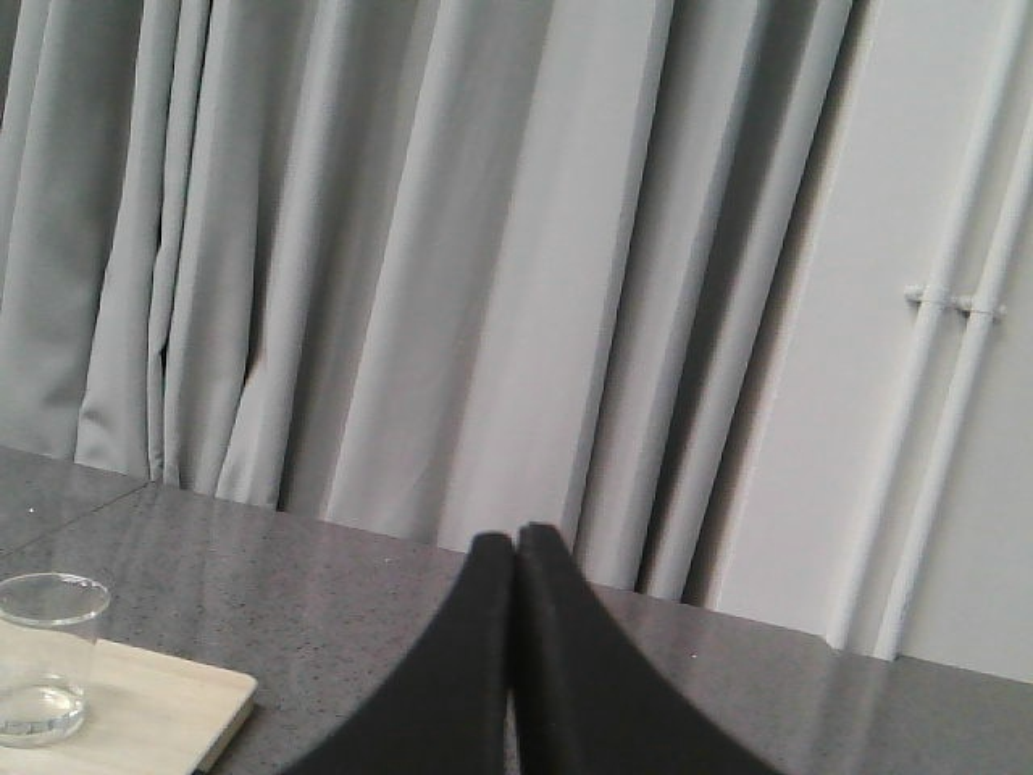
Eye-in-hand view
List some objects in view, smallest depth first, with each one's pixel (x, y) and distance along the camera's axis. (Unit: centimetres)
1. clear glass cup: [49, 622]; 33.7 cm
2. wooden cutting board: [149, 712]; 39.0 cm
3. white pipe: [936, 296]; 72.3 cm
4. gray curtain: [443, 272]; 75.8 cm
5. white pipe: [899, 580]; 76.2 cm

